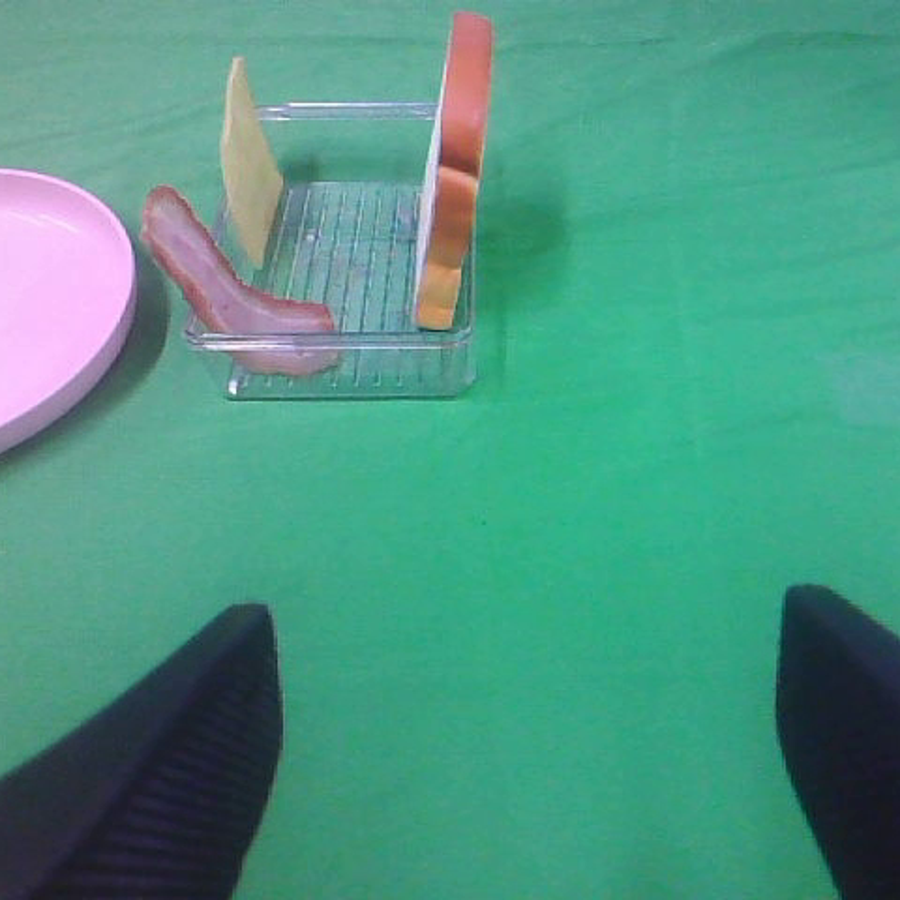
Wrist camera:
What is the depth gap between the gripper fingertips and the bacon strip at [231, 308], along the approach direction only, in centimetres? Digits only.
33.9
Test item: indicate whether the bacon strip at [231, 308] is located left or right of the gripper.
left
